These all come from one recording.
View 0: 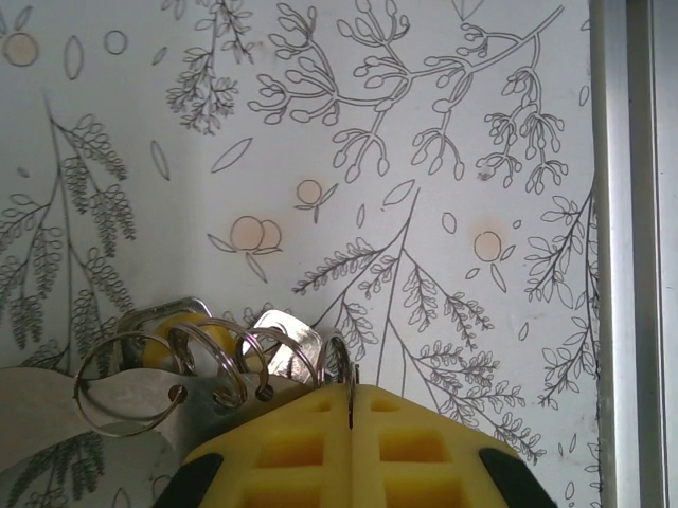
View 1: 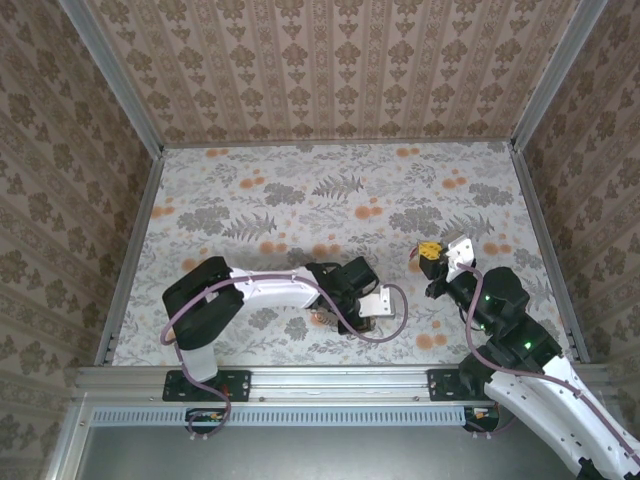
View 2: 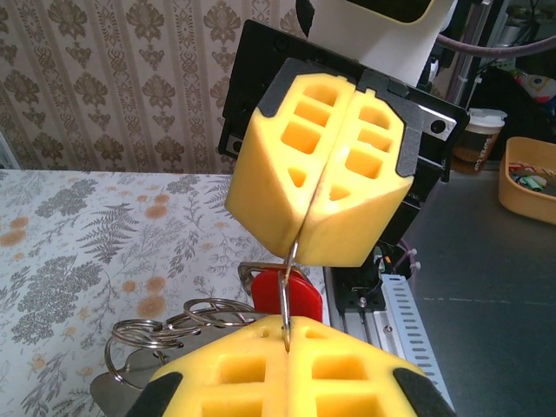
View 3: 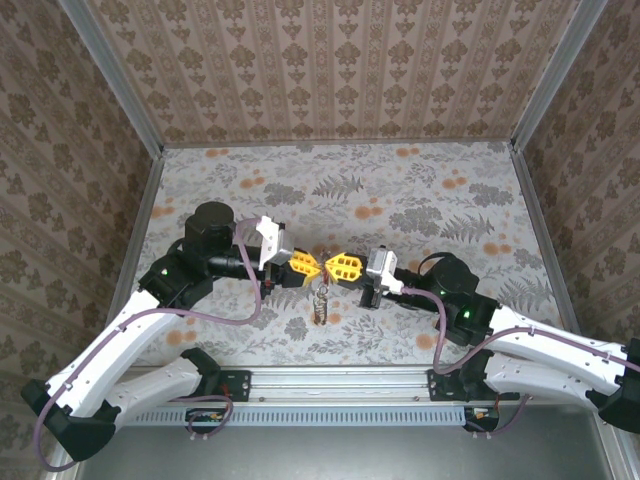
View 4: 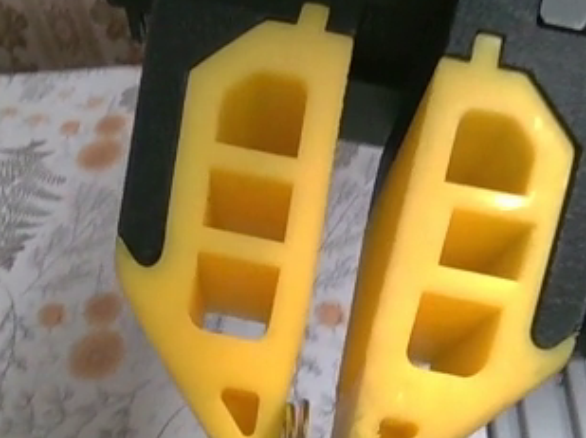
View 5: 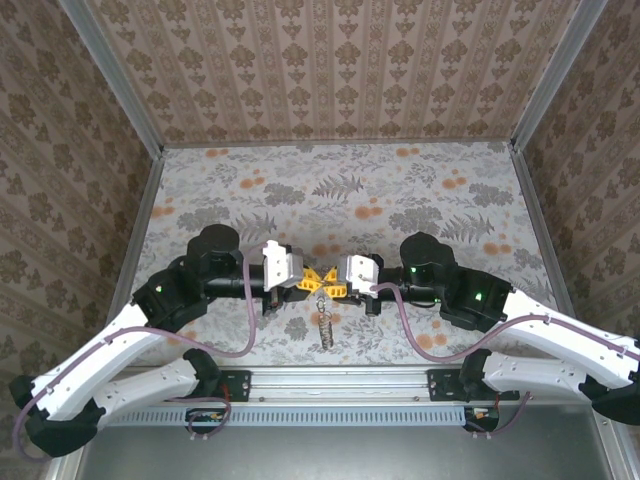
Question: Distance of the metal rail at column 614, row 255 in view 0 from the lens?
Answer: approx. 12.9 centimeters

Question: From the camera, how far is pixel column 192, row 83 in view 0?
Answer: approx. 11.1 centimeters

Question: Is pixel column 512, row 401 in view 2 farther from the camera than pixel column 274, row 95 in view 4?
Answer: yes

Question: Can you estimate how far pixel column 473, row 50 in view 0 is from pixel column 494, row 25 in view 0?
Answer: approx. 1.1 centimeters

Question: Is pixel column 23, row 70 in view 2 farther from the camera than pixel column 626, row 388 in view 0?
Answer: yes

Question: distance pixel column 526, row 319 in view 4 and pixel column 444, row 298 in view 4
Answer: approx. 1.1 centimeters

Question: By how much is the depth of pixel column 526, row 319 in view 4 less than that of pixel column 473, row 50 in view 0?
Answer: 2.9 centimeters

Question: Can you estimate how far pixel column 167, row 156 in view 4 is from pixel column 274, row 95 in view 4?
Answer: approx. 1.7 centimeters

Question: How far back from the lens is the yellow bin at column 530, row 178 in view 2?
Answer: approx. 74.5 centimeters

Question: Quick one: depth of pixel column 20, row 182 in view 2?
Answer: approx. 70.4 centimeters

